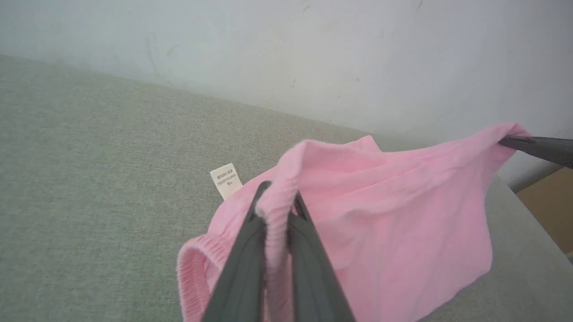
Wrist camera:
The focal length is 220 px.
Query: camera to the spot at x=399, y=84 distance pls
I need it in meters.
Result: 0.472 m or so.
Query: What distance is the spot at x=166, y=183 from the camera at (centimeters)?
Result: About 19.3 cm.
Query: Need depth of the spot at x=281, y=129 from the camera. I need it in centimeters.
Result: Depth: 31.3 cm.
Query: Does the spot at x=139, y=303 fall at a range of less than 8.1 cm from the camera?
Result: No.
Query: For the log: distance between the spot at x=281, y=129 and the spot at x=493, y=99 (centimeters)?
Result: It's about 56.7 cm.
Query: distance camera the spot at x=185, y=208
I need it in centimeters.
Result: About 18.2 cm from the camera.
